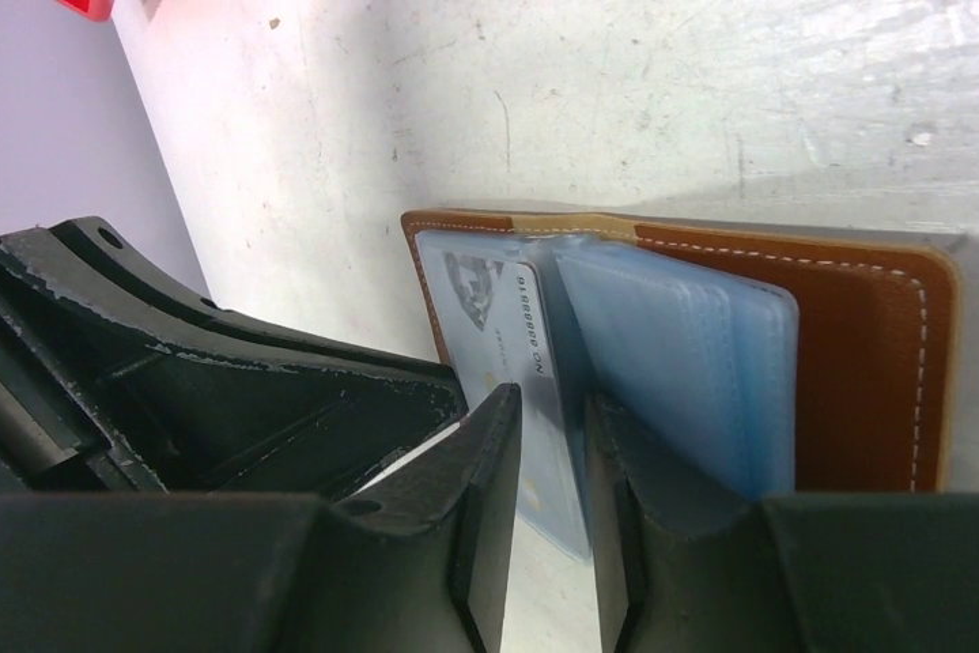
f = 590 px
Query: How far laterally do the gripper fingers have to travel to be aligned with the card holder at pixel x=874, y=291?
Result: Right by 0.049 m.
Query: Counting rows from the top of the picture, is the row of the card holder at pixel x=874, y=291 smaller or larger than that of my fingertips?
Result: Smaller.
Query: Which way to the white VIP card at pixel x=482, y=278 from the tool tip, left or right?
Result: Left.
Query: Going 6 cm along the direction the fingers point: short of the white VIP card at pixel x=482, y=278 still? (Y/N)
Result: N.
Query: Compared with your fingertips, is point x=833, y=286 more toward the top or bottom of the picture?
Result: Top.
